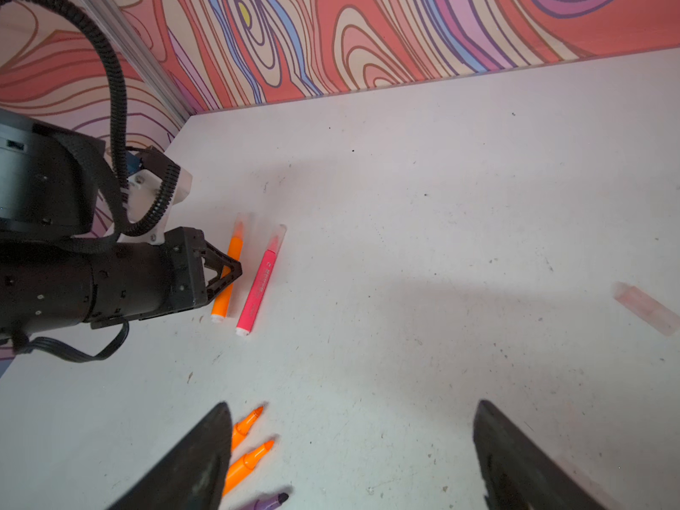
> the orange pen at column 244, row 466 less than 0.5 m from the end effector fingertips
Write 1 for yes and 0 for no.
1
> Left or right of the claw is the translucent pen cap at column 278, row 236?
left
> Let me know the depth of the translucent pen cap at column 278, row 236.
0.38 m
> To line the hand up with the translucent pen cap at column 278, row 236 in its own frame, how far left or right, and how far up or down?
left: 0.10 m, down: 0.06 m
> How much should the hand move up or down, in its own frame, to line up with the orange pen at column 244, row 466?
down: 0.17 m
